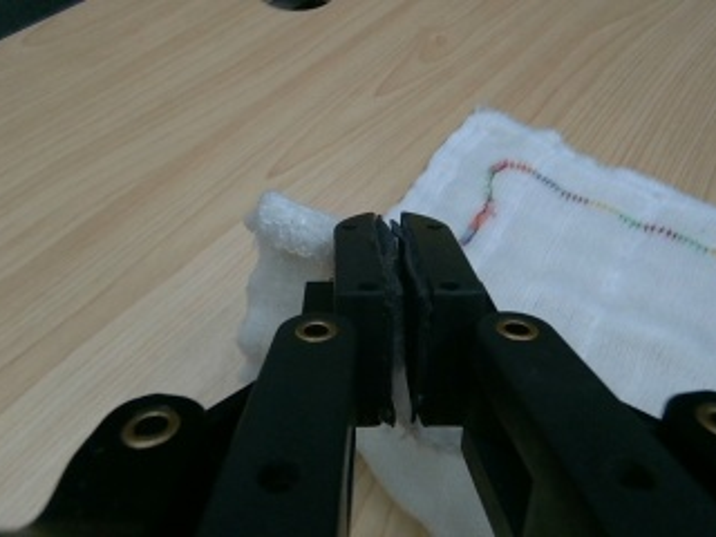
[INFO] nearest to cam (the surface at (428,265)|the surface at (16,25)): surface at (428,265)
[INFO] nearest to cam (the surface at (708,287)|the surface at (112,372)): surface at (112,372)
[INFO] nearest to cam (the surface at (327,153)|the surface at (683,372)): surface at (683,372)
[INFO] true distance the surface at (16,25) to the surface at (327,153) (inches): 63
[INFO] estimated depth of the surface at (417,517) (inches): 5
